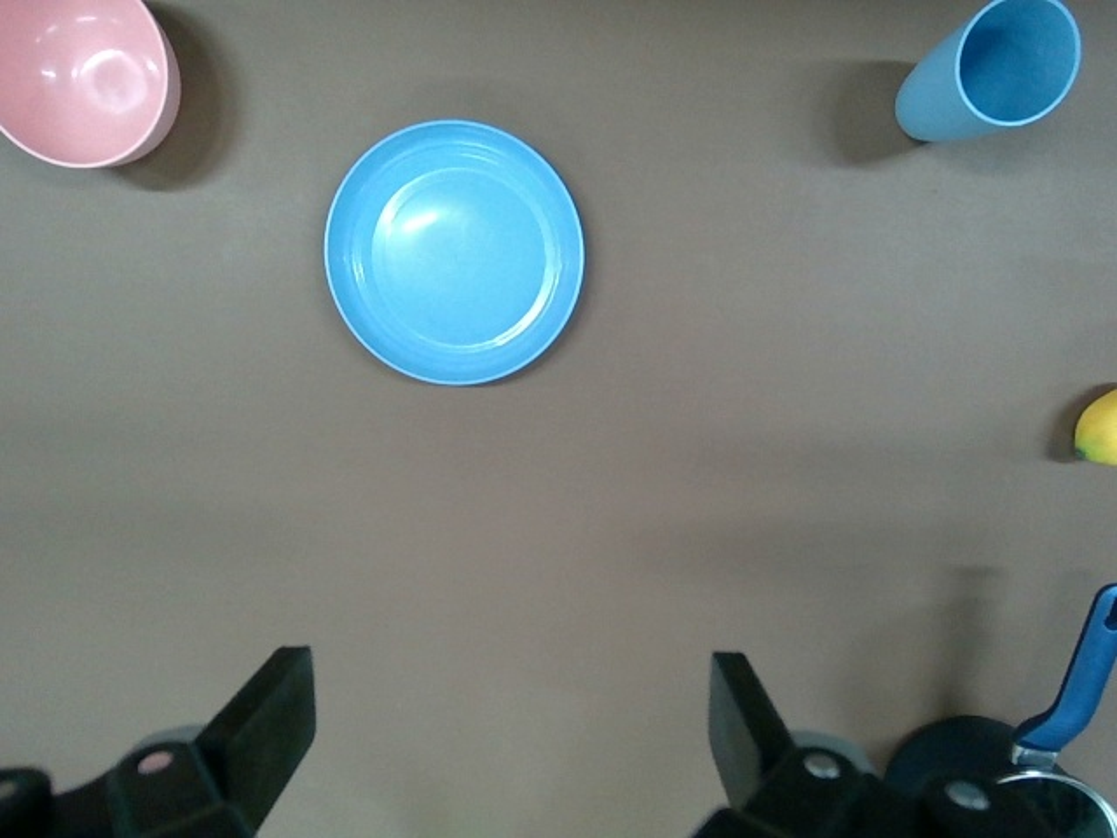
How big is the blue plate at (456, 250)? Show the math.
Actual span ≈ 20.0 cm
Edges: (454, 121), (454, 384)
Span in pixels = 384 - 121 = 263 px
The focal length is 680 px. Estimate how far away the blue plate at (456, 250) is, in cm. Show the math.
Distance from the camera = focal length × actual span / span in pixels = 680 × 20.0 / 263 = 51.7 cm
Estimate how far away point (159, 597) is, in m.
0.590
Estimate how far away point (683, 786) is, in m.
0.628
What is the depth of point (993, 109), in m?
0.483
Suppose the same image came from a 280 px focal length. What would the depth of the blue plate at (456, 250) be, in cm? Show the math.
Distance from the camera = focal length × actual span / span in pixels = 280 × 20.0 / 263 = 21.3 cm
